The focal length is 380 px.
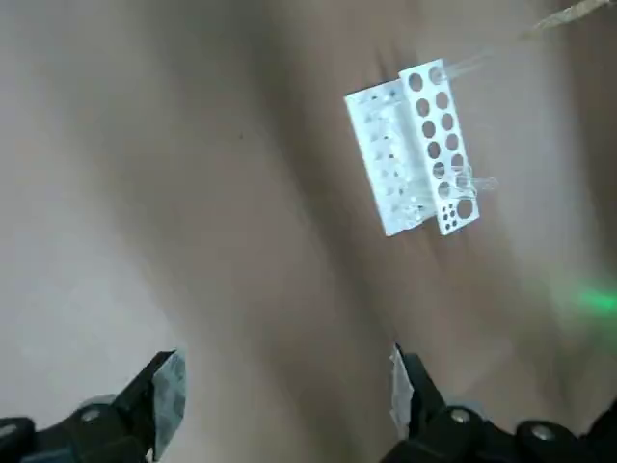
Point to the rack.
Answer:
(415, 153)

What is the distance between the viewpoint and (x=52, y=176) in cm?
41.1

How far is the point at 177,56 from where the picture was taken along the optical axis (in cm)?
44.9

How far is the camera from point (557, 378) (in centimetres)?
79.2

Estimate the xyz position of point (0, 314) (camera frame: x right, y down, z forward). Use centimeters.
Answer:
(-33.7, 8.5, 40.4)

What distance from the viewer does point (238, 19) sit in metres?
0.472

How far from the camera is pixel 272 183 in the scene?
510 mm

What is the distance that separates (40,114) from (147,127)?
0.351 ft

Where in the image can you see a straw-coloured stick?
(570, 14)

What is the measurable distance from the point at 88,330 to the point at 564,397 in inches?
36.52

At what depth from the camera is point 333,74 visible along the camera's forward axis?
1.735 feet

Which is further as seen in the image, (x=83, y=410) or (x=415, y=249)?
(x=415, y=249)

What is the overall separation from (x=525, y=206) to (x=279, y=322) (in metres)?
0.518

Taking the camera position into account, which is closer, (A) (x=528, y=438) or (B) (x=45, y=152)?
(A) (x=528, y=438)

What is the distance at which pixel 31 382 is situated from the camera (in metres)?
0.420

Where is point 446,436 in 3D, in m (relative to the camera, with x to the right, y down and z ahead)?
(0.032, 0.047, 0.087)

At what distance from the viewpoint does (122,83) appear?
1.407 feet

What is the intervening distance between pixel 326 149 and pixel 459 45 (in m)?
0.301

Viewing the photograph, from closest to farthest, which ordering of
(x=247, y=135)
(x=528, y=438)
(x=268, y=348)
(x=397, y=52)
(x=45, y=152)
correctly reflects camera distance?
(x=528, y=438), (x=45, y=152), (x=247, y=135), (x=268, y=348), (x=397, y=52)
